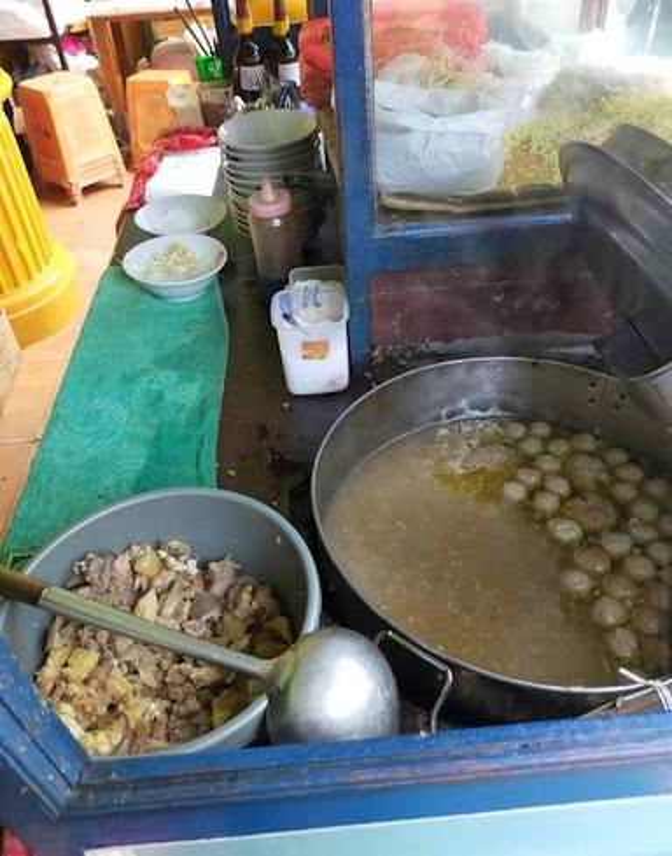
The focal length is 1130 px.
I want to know how far the white bowl of shredded chicken located at (175, 265) is from the camera.
A: 2.03 m B: 18.39 m C: 4.23 m D: 8.82 m
A
I want to know how far the plastic sauce bottle located at (273, 237) is from the camera.
A: 0.31 m B: 1.83 m C: 0.57 m D: 1.02 m
B
I want to know how far the white plastic container located at (314, 336) is from the camera.
A: 1.66 m B: 3.09 m C: 5.75 m
A
